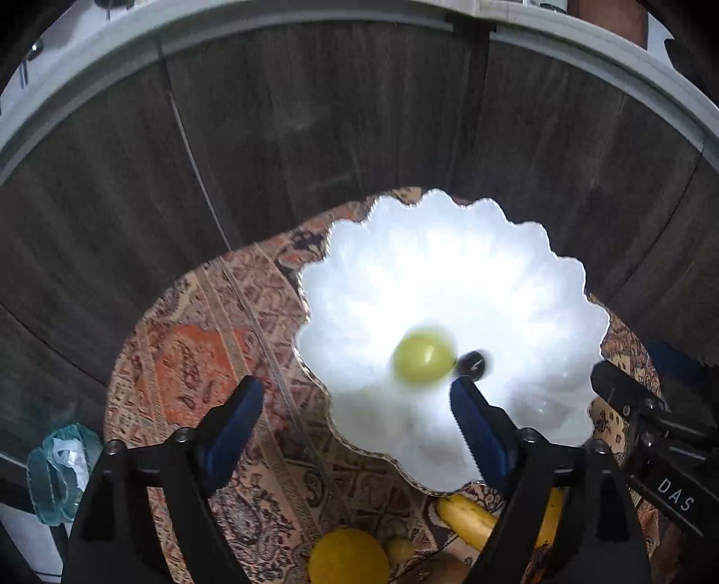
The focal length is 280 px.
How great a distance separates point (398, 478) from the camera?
0.186 m

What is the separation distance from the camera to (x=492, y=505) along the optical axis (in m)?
0.163

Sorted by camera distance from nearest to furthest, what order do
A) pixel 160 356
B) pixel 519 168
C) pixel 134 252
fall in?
1. pixel 160 356
2. pixel 134 252
3. pixel 519 168

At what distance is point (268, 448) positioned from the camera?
0.200 m

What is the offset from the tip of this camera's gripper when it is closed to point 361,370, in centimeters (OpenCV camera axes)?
(0.4, 1.8, 8.8)

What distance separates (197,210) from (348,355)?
0.886 feet

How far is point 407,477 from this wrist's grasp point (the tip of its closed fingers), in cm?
7.2

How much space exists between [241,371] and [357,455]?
5.11 inches

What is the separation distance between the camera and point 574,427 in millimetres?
146

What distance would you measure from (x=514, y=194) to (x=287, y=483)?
506mm

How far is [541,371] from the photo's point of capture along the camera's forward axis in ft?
0.714

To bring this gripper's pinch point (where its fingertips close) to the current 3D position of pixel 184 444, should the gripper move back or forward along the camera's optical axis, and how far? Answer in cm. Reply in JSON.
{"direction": "back", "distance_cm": 7.0}

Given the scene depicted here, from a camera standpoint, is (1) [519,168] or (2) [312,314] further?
(1) [519,168]

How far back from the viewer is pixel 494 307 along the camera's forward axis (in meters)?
0.265

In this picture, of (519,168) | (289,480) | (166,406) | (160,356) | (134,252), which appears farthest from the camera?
(519,168)

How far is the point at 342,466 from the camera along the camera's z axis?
193mm

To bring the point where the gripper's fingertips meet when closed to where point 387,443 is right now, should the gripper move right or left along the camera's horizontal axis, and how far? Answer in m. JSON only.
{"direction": "right", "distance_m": 0.021}

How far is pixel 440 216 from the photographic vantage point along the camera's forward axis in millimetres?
280

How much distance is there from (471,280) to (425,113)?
0.297 m

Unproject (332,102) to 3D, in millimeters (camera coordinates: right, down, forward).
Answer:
(-30, -261, 285)

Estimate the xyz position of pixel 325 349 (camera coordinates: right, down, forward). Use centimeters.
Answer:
(-2.3, 3.3, 19.9)

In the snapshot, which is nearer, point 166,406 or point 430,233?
point 166,406

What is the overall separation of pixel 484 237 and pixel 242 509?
354mm

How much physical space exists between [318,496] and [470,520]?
0.389 feet

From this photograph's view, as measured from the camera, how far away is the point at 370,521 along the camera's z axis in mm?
166

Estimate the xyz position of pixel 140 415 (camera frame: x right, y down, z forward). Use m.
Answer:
(-0.222, 0.114, 0.203)

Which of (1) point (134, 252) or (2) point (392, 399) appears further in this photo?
(1) point (134, 252)
